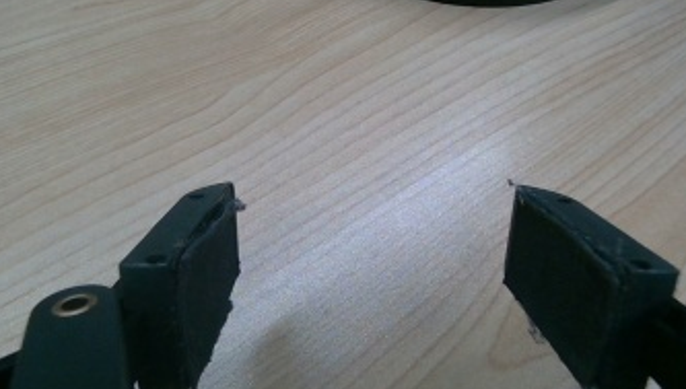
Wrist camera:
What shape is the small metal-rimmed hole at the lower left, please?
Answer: Round.
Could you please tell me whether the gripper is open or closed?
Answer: It is open.
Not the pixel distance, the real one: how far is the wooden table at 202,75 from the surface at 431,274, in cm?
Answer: 11.8cm
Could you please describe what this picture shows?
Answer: Two dark gripper fingers are seen over a light wood-grain surface, with part of a dark object at the top edge.
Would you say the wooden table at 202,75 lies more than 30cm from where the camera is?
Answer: nope
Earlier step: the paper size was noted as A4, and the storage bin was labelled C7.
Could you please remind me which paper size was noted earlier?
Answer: The paper size was A4.
